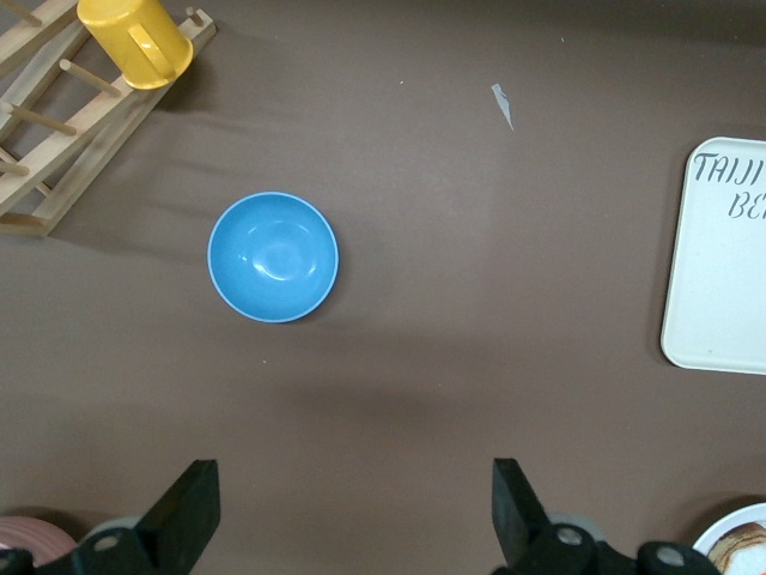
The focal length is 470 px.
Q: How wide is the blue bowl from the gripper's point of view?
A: approximately 5.4 inches
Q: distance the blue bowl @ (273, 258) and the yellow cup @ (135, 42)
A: approximately 9.2 inches
